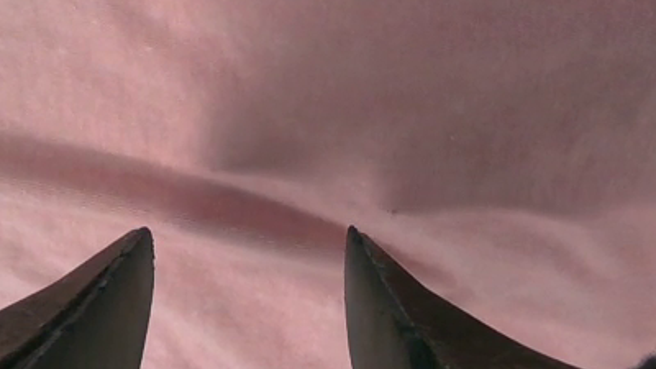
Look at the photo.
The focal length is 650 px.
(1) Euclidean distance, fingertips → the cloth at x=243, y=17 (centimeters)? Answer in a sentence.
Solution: Measured at the fingertips, my distance to the cloth is 5.1 cm.
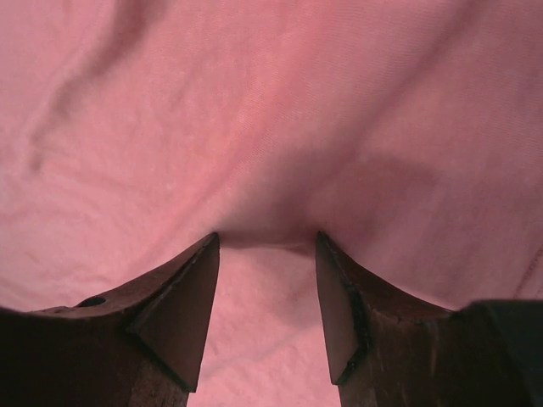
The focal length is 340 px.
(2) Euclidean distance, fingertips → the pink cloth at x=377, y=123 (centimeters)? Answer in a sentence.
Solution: Measured at the fingertips, my distance to the pink cloth is 6.9 cm.
